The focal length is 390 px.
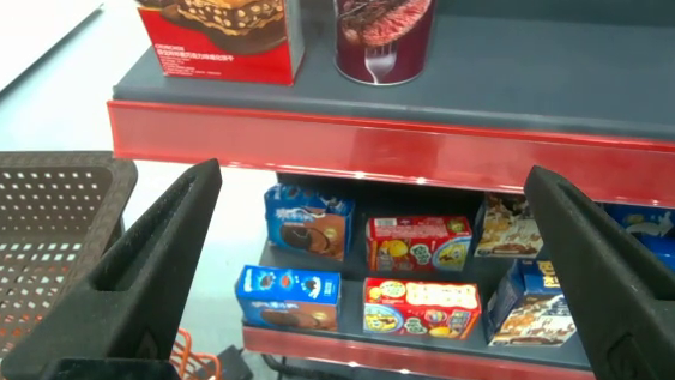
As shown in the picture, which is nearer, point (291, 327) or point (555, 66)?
point (555, 66)

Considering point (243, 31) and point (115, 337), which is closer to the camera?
point (115, 337)

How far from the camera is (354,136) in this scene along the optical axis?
256mm

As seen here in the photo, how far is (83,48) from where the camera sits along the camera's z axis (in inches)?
80.75

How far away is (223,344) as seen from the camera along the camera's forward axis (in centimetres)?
100.3

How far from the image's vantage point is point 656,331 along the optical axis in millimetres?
73

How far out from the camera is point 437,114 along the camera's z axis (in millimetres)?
251

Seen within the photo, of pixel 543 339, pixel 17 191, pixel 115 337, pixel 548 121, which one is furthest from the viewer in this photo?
pixel 543 339

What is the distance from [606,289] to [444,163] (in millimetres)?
171

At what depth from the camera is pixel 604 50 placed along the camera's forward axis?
0.969 feet

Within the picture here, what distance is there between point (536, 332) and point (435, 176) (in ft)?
1.22

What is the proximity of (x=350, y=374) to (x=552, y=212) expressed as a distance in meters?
0.88

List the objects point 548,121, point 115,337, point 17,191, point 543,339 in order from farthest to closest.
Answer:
point 543,339 → point 17,191 → point 548,121 → point 115,337

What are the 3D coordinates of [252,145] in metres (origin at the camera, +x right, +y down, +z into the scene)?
(-0.058, -0.030, 0.268)

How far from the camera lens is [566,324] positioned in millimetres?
487

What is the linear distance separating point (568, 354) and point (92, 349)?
61.5cm

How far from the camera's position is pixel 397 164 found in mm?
259

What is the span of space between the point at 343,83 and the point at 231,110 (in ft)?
0.26

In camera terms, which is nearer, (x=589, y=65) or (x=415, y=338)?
(x=589, y=65)

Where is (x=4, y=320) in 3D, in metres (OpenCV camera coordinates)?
(-0.257, 0.101, 0.300)

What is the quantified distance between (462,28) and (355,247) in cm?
40.4

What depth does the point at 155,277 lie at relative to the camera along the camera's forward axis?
0.09 metres

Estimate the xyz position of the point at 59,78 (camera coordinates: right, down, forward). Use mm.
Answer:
(-1340, -537, 1902)
